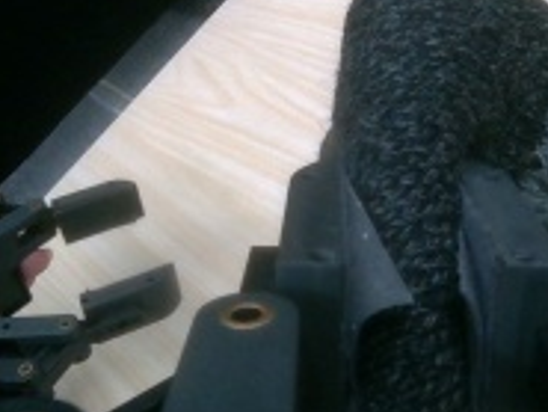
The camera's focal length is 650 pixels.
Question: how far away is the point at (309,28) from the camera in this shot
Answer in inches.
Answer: Depth: 16.9 in.

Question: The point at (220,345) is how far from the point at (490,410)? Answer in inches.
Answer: It's about 1.4 in.

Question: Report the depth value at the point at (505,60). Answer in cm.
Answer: I'd say 11.8 cm.

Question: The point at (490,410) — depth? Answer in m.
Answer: The camera is 0.078 m from the point at (490,410).

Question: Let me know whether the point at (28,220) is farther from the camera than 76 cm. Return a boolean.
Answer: false

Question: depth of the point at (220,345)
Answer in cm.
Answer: It's about 6.6 cm away.

